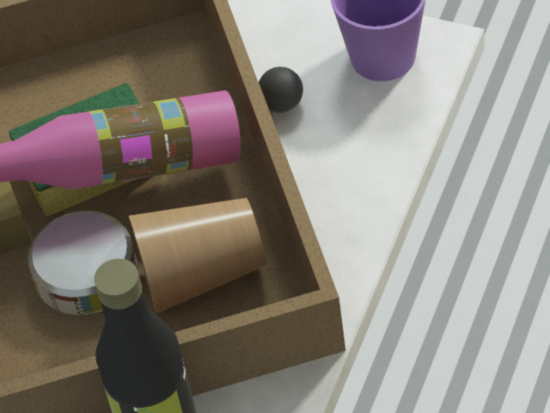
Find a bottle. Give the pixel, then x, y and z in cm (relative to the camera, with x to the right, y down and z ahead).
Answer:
(137,348), at (-9.5, 9.8, 134.2)

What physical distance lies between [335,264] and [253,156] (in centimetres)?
13.4

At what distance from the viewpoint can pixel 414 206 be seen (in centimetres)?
162.2

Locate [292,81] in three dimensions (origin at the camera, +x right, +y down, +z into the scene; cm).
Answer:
(1.5, -10.7, 165.0)

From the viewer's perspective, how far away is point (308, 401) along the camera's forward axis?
1.500 m

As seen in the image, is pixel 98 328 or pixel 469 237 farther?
pixel 469 237

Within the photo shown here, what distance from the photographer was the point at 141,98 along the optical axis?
169.8cm

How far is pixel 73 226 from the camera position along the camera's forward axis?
5.172 ft

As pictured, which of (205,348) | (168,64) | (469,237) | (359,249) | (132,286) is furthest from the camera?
(469,237)

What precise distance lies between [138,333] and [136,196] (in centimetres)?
31.4

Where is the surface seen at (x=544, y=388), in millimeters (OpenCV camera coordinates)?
(357, 241, 2563)

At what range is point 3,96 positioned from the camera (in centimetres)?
171.5

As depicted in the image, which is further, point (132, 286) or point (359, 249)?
point (359, 249)

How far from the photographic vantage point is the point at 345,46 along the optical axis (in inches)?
66.17

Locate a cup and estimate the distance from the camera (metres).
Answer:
(382, 43), 1.634 metres

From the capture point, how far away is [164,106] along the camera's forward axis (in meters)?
1.570

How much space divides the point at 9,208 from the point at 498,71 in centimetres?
143.7

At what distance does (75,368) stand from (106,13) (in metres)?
0.399

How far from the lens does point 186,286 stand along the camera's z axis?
1517 mm
